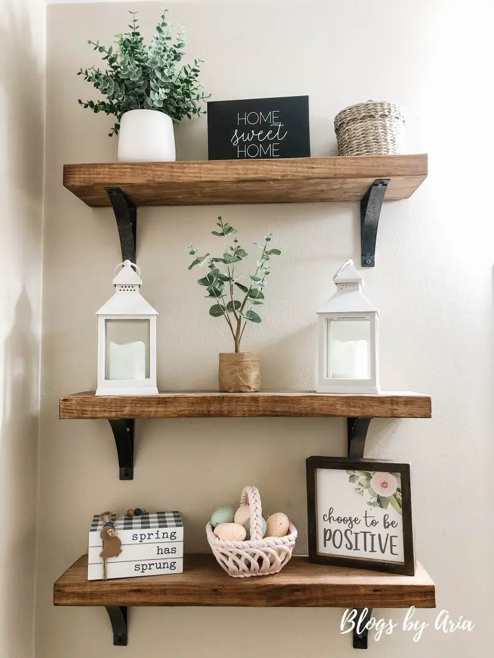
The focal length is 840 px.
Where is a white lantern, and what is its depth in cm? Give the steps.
Location: (126, 340)
Edge pixels: (126, 394), (128, 260)
Size in the image = √((128 − 126)² + (394 − 260)²) = 134 px
True size ≈ 24.0 cm
Depth = focal length × true size / size in the image = 840 × 24.0 / 134 = 150.4 cm
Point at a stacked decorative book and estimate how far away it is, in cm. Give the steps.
Location: (137, 546)
Edge pixels: (89, 555), (183, 537)
Size in the image = √((183 − 89)² + (555 − 537)²) = 96 px
True size ≈ 16.9 cm
Depth = focal length × true size / size in the image = 840 × 16.9 / 96 = 147.9 cm
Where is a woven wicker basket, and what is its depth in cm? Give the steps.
Location: (252, 548)
Edge pixels: (219, 563), (291, 523)
Size in the image = √((291 − 219)² + (563 − 523)²) = 82 px
True size ≈ 14.2 cm
Depth = focal length × true size / size in the image = 840 × 14.2 / 82 = 145.5 cm
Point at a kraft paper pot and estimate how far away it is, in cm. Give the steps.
Location: (239, 372)
Edge pixels: (219, 363), (260, 381)
Size in the image = √((260 − 219)² + (381 − 363)²) = 45 px
True size ≈ 7.9 cm
Depth = focal length × true size / size in the image = 840 × 7.9 / 45 = 147.5 cm
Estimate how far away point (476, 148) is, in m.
1.629
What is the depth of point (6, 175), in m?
1.521
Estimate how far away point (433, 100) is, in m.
1.636
